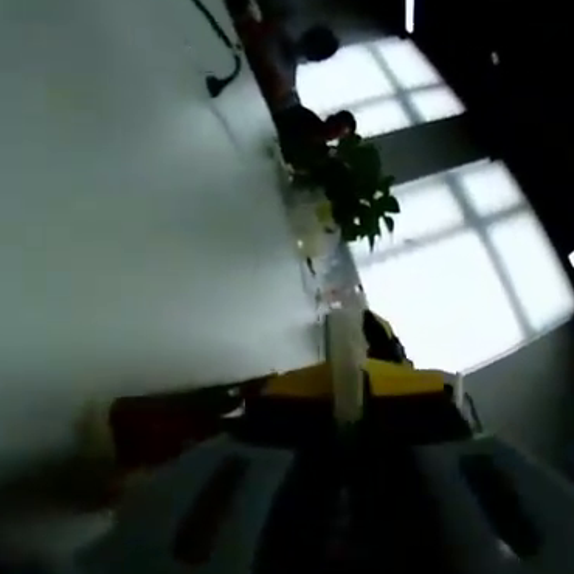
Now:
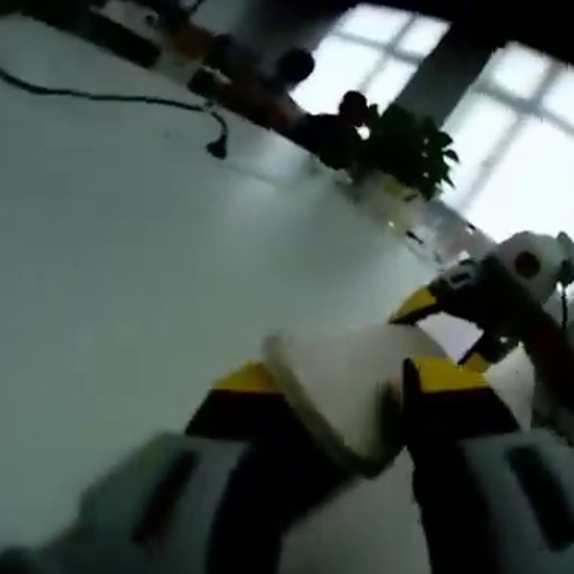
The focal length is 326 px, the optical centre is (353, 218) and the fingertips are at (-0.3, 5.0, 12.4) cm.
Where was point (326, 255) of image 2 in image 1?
[225, 238]
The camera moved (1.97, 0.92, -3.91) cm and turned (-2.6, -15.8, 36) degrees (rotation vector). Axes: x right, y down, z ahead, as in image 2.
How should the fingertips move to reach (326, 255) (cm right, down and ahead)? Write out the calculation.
Match in image 1: (225, 238)
Lens distortion: too large to triangulate
Estimated depth ≈ 38.1 cm
Right of the camera = (x - centre x) · depth / focal length = (326 - 353) · 38.1 / 326 = -3.2 cm
Down from the camera = (y - centre y) · depth / focal length = (255 - 218) · 38.1 / 326 = 4.3 cm
From the fingertips = (right, down, depth) - fingertips = (-3.2, 4.3, 38.1) - (-0.3, 5.0, 12.4) = (-2.9, -0.7, 25.7) cm
Between the fingers? no
